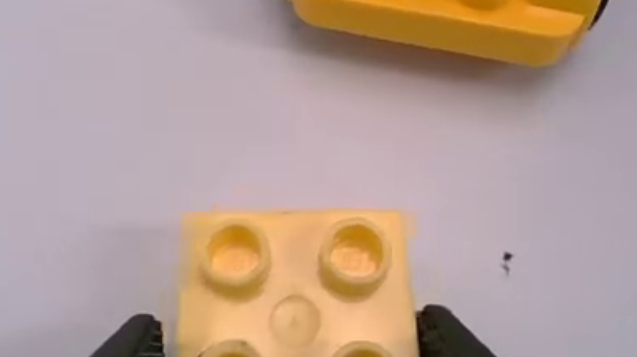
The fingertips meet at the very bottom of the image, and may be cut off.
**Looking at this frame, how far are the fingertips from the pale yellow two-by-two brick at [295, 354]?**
Close to 1.2 cm.

